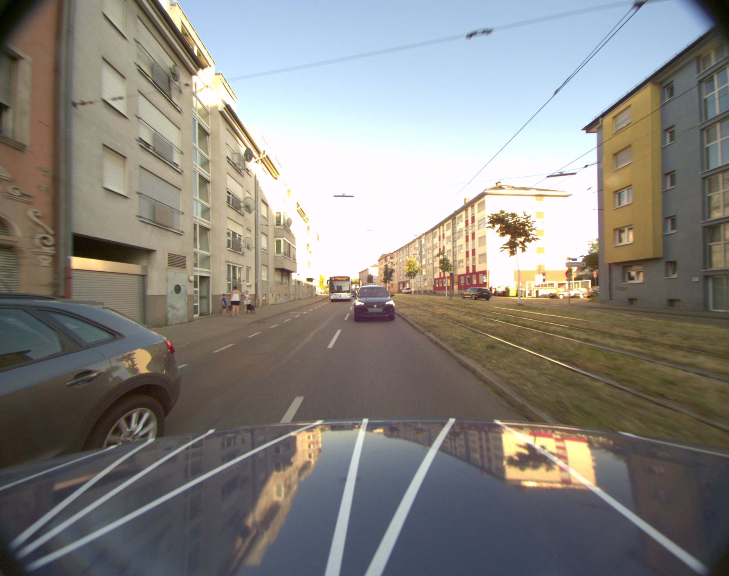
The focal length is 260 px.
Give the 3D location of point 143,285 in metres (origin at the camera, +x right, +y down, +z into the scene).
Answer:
(-8.50, -0.22, 9.79)

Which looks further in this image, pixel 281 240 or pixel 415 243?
pixel 415 243

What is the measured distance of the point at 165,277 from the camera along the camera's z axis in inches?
411

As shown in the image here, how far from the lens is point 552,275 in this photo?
39971 mm

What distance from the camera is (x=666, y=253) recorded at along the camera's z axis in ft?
53.1

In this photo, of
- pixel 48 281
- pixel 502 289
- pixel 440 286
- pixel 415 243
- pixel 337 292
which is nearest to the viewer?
pixel 48 281

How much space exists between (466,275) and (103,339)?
1911 inches

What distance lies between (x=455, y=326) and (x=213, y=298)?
13.0 m

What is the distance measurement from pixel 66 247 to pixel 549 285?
49.3 metres

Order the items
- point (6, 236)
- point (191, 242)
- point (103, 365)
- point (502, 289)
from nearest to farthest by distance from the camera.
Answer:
point (103, 365) < point (6, 236) < point (191, 242) < point (502, 289)

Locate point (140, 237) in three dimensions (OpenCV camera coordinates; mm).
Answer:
(-8142, -1936, 9240)

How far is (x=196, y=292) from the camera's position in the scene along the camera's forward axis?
13.2 meters

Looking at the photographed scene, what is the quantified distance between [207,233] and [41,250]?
8.44 m

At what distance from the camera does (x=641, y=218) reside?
17.1 m

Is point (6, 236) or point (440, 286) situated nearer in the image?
point (6, 236)

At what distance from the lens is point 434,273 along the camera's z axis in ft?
202

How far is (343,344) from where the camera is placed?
7605 millimetres

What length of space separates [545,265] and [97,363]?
159ft

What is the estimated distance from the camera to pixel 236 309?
1386 cm

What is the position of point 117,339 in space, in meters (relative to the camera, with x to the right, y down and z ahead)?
(-2.19, 0.43, 2.26)

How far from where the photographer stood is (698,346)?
5778 millimetres

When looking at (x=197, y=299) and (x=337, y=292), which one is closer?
(x=197, y=299)

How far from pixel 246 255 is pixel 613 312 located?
81.6ft
